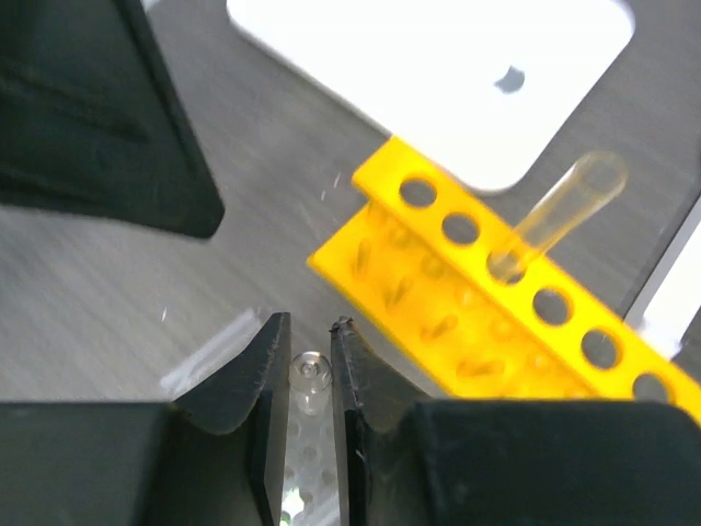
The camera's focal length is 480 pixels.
**From where the camera sits, does pixel x=29, y=225 lie nearer than pixel x=448, y=247?
Options: Yes | No**
No

**Range to pixel x=87, y=152?
Options: 0.049 meters | 0.105 meters**
0.105 meters

**For this image, determine the depth of pixel x=331, y=96.
Options: 0.832 meters | 0.190 meters | 0.090 meters | 0.397 meters**
0.397 meters

